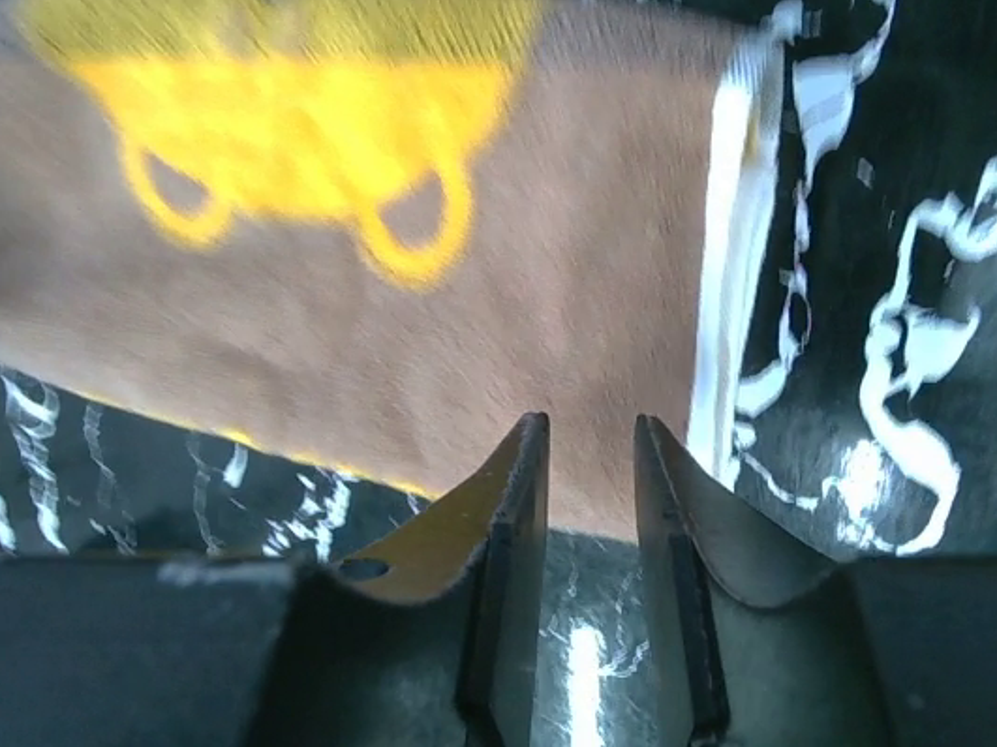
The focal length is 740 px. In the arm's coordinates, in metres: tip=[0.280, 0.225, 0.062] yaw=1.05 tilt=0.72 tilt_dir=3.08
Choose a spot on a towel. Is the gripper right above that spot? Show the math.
Towel: pixel (342, 222)
Going straight down, the gripper lands at: (623, 404)
Error right in the picture ~ -0.082 m
Error up in the picture ~ 0.039 m
Picture right, in the arm's axes = (cos(yaw), sin(yaw)) = (cos(1.05), sin(1.05)) = (0.498, 0.867)
Picture up, in the arm's axes = (-sin(yaw), cos(yaw)) = (-0.867, 0.498)
Move = error right * picture right + error up * picture up = -0.082 * (0.498, 0.867) + 0.039 * (-0.867, 0.498) = (-0.075, -0.052) m
Target = tip + move = (0.280, 0.225) + (-0.075, -0.052) = (0.205, 0.173) m
Distance to move = sqrt((-0.075)**2 + (-0.052)**2) = 0.091 m
Lined up (within 0.02 m)? 0.091 >= 0.02, so no
